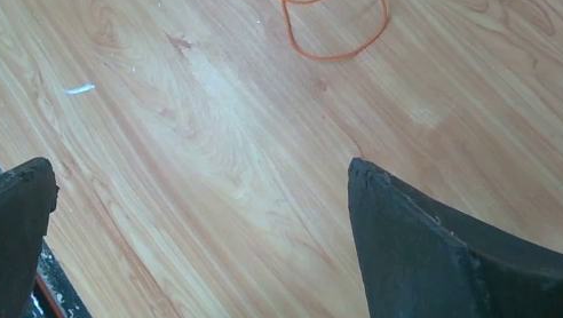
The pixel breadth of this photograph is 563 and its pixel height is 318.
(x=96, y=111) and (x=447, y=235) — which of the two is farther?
(x=96, y=111)

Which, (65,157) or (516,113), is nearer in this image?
(516,113)

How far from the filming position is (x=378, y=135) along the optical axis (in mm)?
324

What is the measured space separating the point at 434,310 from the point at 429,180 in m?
0.234

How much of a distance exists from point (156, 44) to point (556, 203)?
0.920 feet

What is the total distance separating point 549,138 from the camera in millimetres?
299

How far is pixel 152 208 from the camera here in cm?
37.3

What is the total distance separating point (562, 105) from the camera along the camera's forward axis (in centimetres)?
29.6

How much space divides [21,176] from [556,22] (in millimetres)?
294

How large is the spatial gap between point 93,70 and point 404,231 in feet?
1.112

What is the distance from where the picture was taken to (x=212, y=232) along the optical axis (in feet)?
1.181

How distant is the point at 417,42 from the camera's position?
31.4 cm

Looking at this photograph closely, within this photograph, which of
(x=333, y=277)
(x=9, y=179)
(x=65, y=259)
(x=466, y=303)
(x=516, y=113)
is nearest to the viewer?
(x=466, y=303)

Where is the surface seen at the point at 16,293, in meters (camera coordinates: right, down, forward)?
(-0.066, 0.034, 0.117)

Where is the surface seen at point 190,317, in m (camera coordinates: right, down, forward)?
(-0.068, 0.117, 0.368)

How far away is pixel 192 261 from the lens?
36.6cm

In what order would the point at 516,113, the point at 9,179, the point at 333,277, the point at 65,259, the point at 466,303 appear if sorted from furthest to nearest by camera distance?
1. the point at 65,259
2. the point at 333,277
3. the point at 516,113
4. the point at 9,179
5. the point at 466,303

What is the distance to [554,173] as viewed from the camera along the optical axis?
0.300 meters

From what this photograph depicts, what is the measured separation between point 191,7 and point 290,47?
0.273 feet

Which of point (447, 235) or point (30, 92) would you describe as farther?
point (30, 92)

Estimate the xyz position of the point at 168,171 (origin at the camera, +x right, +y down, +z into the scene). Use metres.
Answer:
(-0.086, 0.009, 0.366)

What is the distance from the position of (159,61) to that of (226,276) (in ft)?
0.548

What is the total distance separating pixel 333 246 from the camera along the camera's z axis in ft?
1.104
